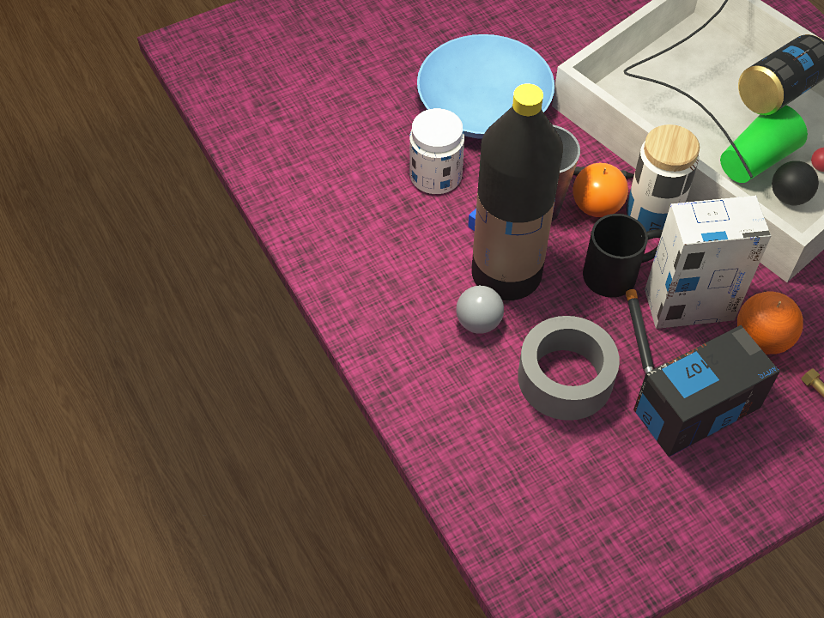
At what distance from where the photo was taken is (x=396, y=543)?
2.161m

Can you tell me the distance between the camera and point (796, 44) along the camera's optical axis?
147.1 cm

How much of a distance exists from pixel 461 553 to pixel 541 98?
484 millimetres

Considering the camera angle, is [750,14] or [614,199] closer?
[614,199]

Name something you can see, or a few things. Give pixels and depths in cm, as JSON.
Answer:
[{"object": "can", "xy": [783, 75], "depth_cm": 142.7}]

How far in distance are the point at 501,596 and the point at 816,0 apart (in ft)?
7.592

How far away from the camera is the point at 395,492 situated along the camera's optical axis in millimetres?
2218

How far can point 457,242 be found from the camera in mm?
1445

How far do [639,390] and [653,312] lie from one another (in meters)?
0.137

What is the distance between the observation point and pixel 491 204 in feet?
4.135

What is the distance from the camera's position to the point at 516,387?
4.363ft

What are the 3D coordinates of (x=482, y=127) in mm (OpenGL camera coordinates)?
(96, 246, -1546)

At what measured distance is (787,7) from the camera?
1.683 m

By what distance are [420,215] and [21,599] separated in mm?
1164

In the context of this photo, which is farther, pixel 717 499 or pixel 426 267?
pixel 426 267

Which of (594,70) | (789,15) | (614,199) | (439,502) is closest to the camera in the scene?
(439,502)

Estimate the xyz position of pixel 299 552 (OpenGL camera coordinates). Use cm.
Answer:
(-21.1, -45.8, -215.1)

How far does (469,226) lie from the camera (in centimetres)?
145.4
